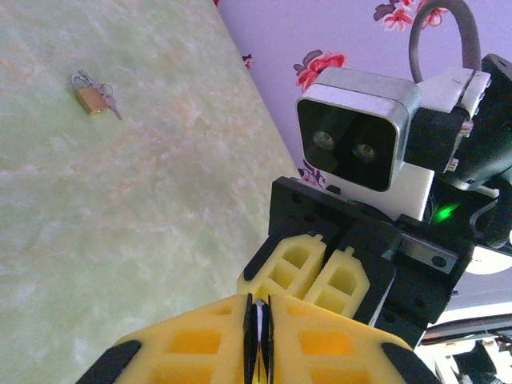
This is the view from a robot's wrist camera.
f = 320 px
**Verify: width of the padlock > 0.5 in? (yes/no)**
Yes

